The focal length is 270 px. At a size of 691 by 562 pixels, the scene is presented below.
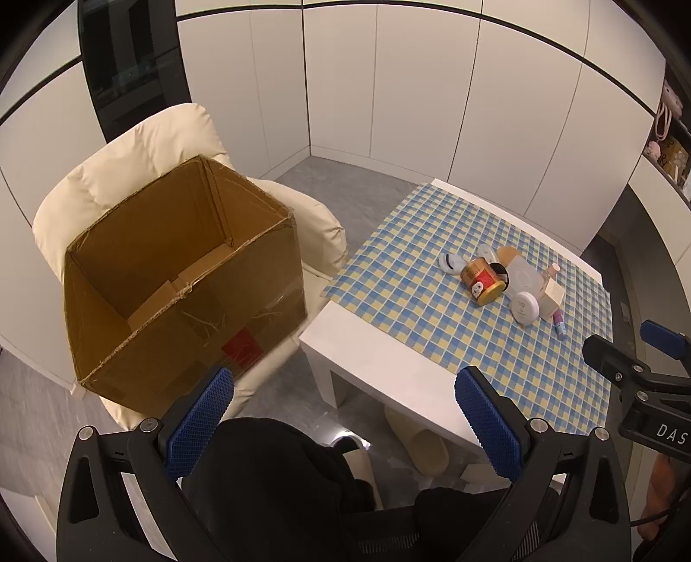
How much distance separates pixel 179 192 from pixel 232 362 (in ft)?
1.001

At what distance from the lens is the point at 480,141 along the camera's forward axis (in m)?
0.992

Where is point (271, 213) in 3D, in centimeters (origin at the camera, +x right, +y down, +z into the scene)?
(-9.1, -10.0, 31.6)

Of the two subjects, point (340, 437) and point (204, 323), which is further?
point (340, 437)

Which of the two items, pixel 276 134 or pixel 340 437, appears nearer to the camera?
pixel 340 437

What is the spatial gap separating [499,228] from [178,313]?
614mm

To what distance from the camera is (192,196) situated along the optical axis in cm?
40.2

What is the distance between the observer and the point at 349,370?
34.6 cm

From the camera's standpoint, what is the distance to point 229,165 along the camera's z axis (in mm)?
531

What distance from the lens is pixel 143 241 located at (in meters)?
0.367

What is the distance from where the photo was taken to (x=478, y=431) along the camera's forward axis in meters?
0.078

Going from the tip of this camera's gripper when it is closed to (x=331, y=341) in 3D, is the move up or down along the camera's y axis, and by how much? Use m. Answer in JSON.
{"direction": "down", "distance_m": 0.034}

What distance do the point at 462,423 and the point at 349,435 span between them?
0.479 meters

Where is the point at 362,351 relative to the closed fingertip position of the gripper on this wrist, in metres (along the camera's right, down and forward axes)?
(0.027, 0.047, 0.232)

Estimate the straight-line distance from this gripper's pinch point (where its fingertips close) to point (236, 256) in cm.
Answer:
15.8

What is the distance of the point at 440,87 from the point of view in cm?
88.3

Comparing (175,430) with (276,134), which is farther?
(276,134)

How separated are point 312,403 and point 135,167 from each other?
2.606 ft

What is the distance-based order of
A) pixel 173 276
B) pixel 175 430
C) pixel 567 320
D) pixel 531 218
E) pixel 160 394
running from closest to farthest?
pixel 175 430 < pixel 160 394 < pixel 567 320 < pixel 173 276 < pixel 531 218

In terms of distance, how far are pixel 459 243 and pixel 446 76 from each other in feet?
3.157

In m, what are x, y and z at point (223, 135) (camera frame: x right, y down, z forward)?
(-0.530, -0.698, 0.945)

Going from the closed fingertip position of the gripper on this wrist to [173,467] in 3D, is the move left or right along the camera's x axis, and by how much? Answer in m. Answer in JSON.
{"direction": "left", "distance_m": 0.049}

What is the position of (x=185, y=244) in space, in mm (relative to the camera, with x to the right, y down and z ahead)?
(-310, -95, 451)

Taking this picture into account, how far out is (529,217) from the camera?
44.16 inches

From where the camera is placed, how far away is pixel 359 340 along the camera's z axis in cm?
37.2

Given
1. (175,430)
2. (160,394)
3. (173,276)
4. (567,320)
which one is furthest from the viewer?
(173,276)

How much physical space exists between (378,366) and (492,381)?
0.570 feet
